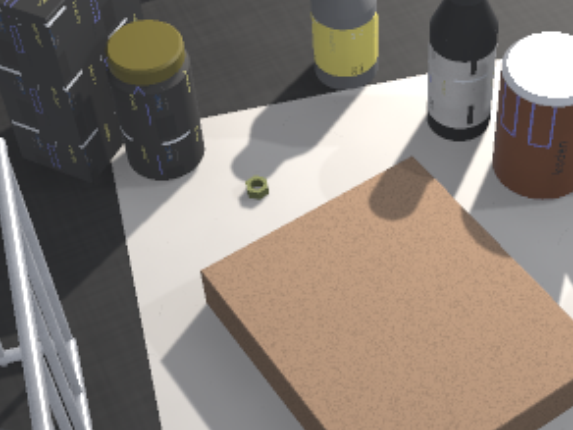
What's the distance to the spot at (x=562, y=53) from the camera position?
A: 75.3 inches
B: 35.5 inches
B: 35.5 inches
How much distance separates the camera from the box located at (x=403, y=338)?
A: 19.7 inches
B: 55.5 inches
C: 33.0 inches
C: 33.0 inches
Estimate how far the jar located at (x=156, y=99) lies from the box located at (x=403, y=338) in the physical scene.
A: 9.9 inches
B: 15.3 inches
A: 9.9 inches
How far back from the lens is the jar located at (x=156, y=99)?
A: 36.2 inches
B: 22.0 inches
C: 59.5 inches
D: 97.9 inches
A: 36.2 inches
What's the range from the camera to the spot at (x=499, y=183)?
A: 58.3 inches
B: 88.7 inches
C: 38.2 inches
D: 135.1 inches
C: 38.2 inches
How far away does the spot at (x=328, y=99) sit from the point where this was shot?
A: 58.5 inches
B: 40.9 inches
B: 40.9 inches
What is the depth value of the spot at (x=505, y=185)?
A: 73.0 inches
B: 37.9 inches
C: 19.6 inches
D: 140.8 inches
B: 37.9 inches
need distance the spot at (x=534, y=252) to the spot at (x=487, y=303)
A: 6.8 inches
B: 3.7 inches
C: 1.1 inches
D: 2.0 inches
B: 3.7 inches
